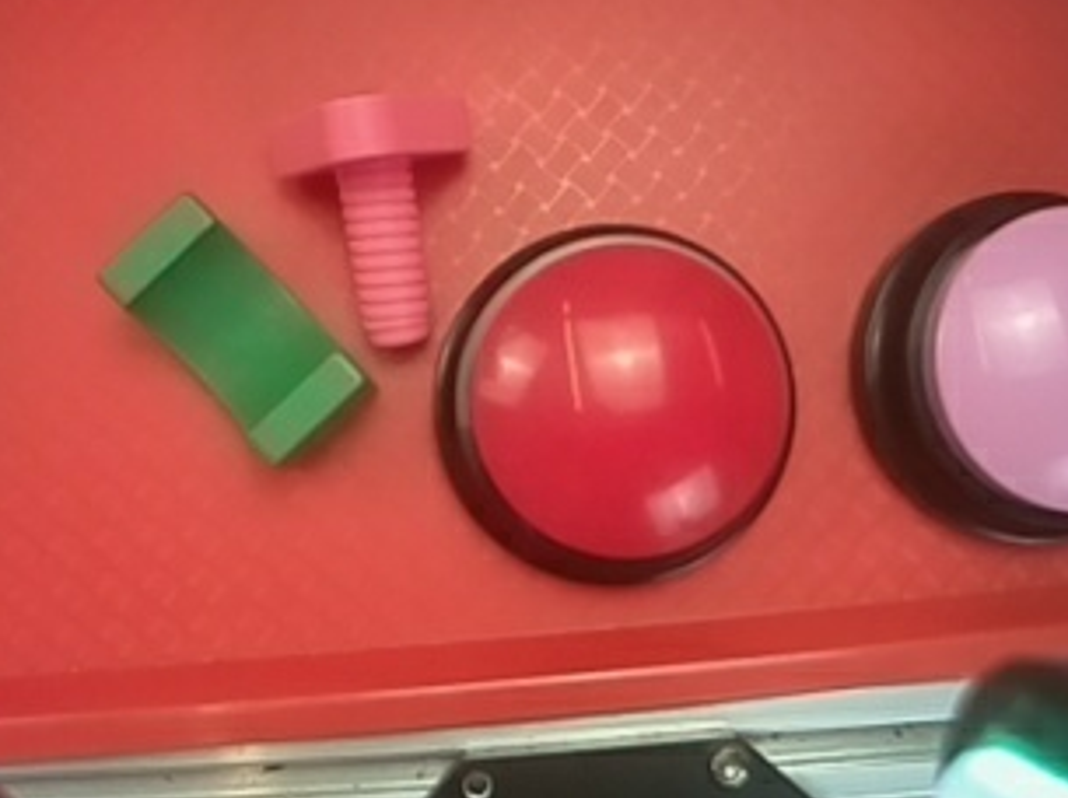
(1) If the arm is centered on the green cradle block near (243, 323) and needs to be centered on the red button near (621, 404), does it move right or left in the camera view?
Solution: right
(2) If you slide a sheet of paper down over the printed photo from its top edge, which of the pink-domed button near (1055, 369) or the pink threaded bolt near (383, 208) gets hidden first?
Solution: the pink threaded bolt
(3) To line the green cradle block near (243, 323) up horizontally with the pink-domed button near (1055, 369) in the image, which way should it slide, left or right?
Solution: right
(4) A vertical partition drawn in the image halfway between the red button near (621, 404) and the pink threaded bolt near (383, 208) splits the picture in two. Which part holds the pink threaded bolt near (383, 208): right or left?
Solution: left
(5) For a loop over y counting down from height-1 in top-left-origin pixel coordinates, which is reached first, the pink threaded bolt near (383, 208) or the red button near (621, 404)?
Solution: the red button
(6) Shifting my gaze from the pink threaded bolt near (383, 208) to the pink-domed button near (1055, 369) in this shot, do my eyes move right or left?
Solution: right
